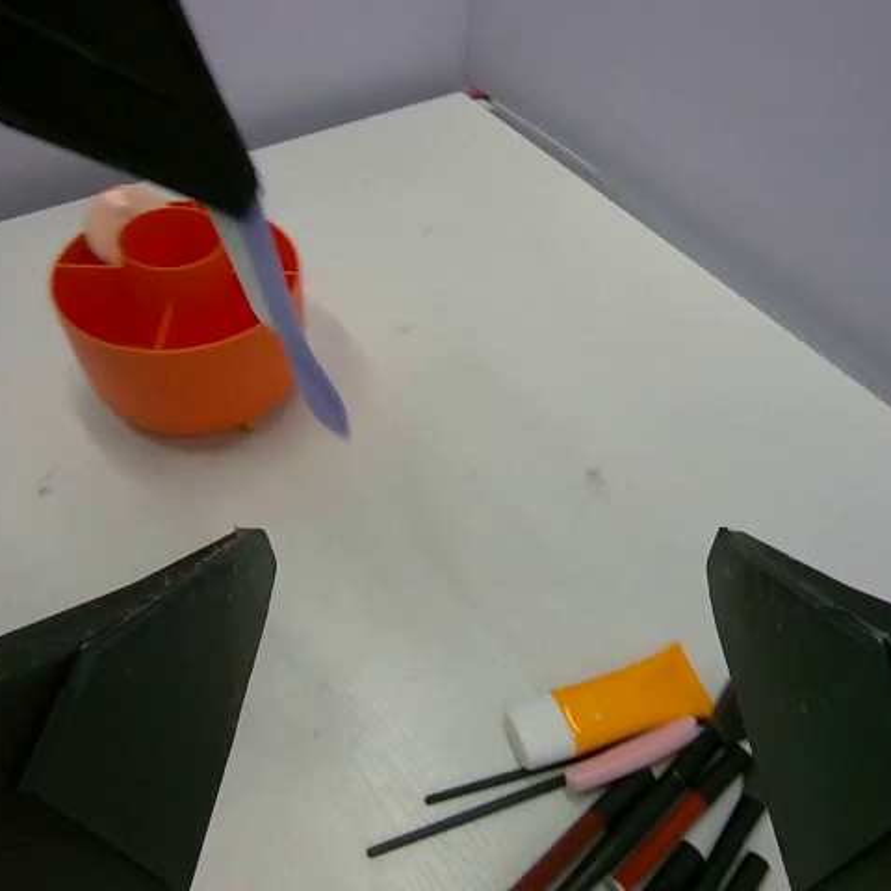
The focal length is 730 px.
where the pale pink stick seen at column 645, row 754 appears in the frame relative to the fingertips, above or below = below
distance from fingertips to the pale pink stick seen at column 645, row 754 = 11.0 inches
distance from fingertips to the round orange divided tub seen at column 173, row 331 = 14.0 inches
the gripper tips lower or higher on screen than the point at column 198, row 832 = higher
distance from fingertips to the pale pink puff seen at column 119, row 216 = 16.7 inches
